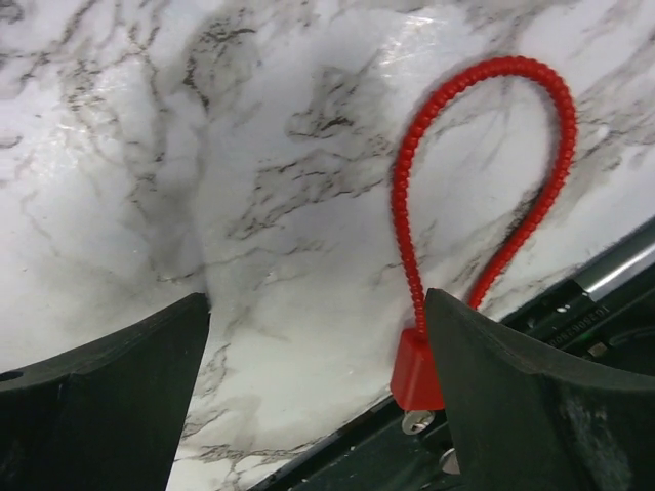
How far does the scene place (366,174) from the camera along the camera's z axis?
0.136 meters

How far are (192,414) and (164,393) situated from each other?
0.276ft

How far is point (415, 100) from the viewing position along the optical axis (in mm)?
126

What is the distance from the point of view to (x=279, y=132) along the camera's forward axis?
0.125m

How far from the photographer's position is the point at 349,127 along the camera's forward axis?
12.7 cm

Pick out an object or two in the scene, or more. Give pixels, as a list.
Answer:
- red beaded plastic tie [481,174]

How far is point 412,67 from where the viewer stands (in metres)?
0.120

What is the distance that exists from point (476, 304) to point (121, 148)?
14.5cm

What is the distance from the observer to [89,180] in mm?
124

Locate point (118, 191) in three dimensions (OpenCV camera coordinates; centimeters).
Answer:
(-6.6, -1.7, 12.7)

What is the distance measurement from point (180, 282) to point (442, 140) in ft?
0.344

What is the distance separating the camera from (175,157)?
0.124m

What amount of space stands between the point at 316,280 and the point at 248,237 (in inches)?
1.24

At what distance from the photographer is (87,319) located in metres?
0.150

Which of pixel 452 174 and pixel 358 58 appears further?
pixel 452 174

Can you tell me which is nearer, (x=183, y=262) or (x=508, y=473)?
(x=508, y=473)

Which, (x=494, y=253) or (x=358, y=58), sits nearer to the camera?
(x=358, y=58)

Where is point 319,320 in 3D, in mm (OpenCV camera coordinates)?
(-3, 31, 166)
